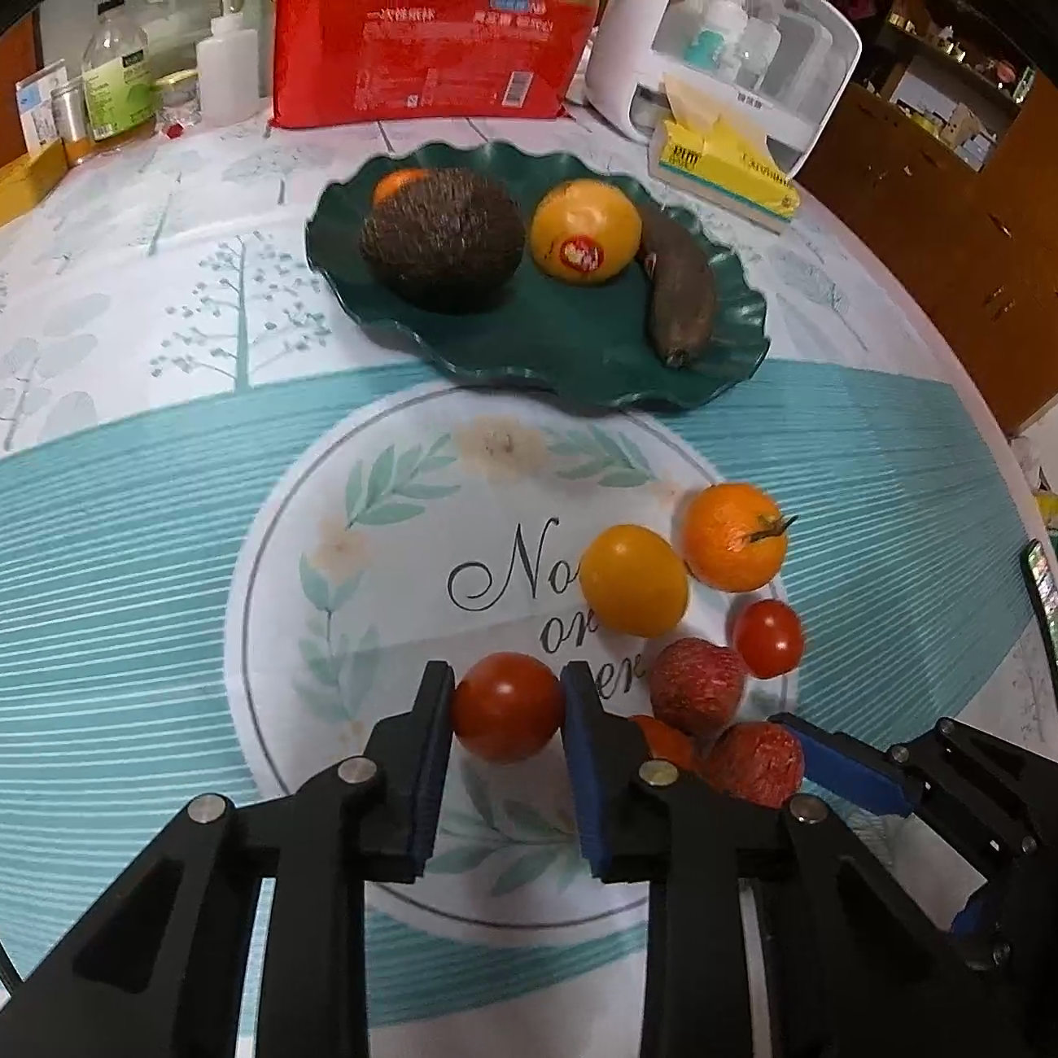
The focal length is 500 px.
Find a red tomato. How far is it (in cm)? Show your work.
Pixel: (508, 710)
Opposite edges: (466, 674), (549, 742)
Size in pixels = √((549 − 466)² + (742 − 674)²) = 107 px
True size ≈ 2.5 cm
Depth = focal length × true size / size in pixels = 500 × 2.5 / 107 = 11.7 cm
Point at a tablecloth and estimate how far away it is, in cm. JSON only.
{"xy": [307, 504], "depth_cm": 15.9}
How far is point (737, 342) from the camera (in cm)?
21.2
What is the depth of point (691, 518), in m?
0.163
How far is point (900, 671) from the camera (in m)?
0.178
